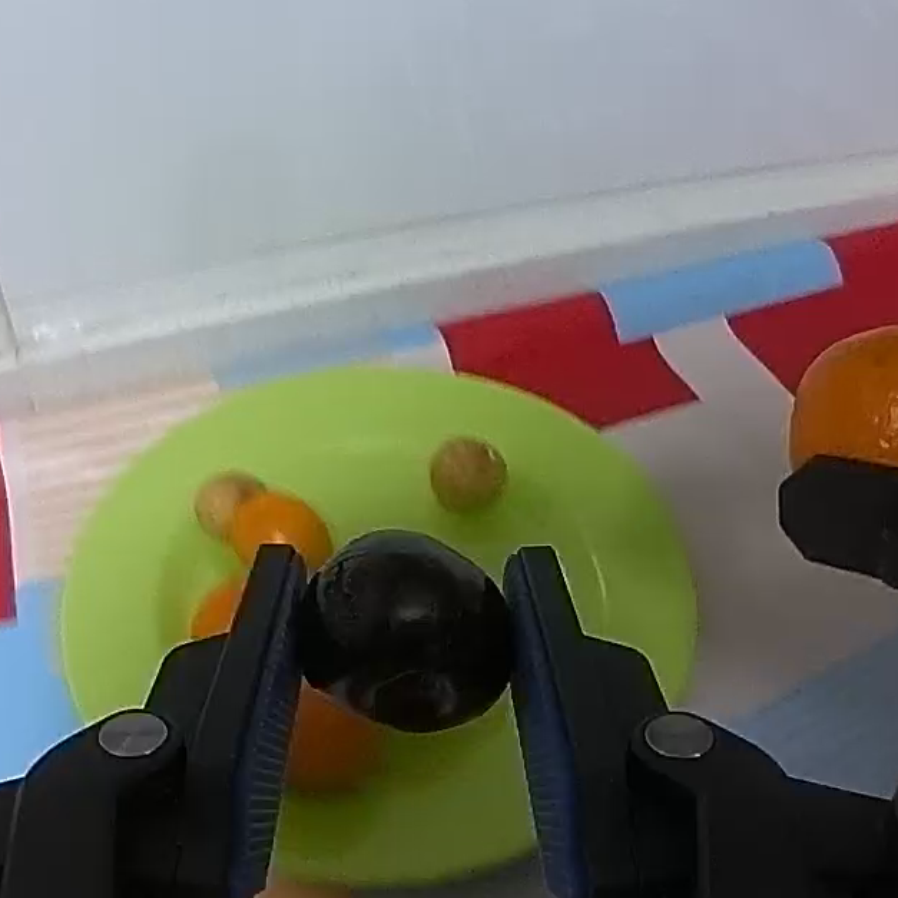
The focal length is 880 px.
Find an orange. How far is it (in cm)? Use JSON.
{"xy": [895, 393], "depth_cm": 13.2}
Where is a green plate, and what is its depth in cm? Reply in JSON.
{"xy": [338, 438], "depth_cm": 35.4}
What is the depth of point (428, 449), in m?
0.351
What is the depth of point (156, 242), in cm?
35.5
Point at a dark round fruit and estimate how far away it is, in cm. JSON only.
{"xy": [401, 626], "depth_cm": 9.9}
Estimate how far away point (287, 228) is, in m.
0.372
